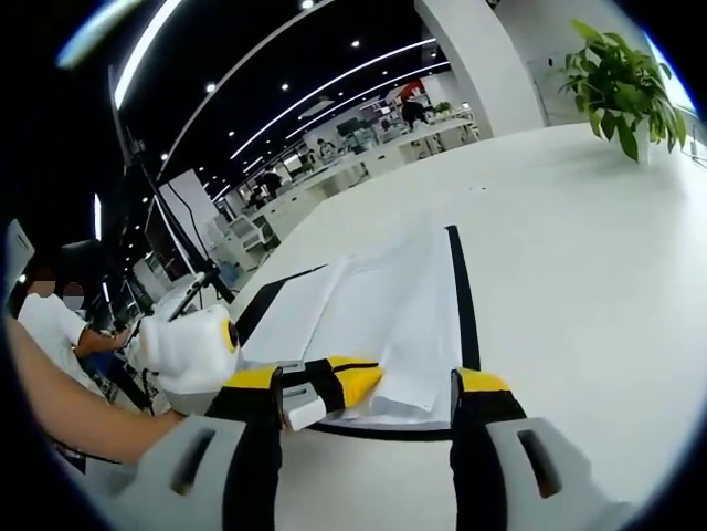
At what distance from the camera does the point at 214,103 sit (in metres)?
2.481

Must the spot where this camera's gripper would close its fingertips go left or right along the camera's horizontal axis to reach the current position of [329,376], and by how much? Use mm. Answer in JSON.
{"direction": "left", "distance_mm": 31}

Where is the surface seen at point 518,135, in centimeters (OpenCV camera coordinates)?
(64.4, -55.8, 68.2)

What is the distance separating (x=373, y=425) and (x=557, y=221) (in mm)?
344

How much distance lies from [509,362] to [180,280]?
2.542 ft

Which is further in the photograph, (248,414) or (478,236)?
(478,236)

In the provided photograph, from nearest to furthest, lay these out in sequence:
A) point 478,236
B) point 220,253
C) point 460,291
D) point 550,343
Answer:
point 550,343 → point 460,291 → point 478,236 → point 220,253

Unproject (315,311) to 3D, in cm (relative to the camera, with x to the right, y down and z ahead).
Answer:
(-7.2, 6.2, 34.8)

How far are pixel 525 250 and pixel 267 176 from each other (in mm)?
5167

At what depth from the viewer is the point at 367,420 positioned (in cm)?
16.4

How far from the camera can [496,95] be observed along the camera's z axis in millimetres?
1663

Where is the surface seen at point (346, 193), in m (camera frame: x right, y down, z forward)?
(-0.077, -0.364, 1.050)

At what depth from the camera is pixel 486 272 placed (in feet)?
0.823

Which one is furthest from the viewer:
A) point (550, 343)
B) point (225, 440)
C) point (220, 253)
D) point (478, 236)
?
point (220, 253)

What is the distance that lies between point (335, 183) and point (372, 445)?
135.14 inches

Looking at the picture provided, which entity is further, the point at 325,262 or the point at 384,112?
the point at 384,112

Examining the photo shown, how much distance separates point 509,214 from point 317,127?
6.423 m

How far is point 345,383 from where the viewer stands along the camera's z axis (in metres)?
0.170

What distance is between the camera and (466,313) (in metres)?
0.221

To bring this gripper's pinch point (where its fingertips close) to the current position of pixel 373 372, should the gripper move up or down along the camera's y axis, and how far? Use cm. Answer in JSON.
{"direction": "down", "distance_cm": 2.8}

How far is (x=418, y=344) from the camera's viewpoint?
208 millimetres

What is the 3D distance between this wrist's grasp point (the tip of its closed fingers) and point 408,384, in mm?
68

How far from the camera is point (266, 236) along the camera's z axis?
306.9cm

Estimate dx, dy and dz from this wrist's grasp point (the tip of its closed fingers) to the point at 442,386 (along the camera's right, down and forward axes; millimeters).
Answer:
(59, 30, 35)

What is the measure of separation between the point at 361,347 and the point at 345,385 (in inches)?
2.91

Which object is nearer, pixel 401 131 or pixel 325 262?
pixel 325 262

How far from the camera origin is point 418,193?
588 millimetres
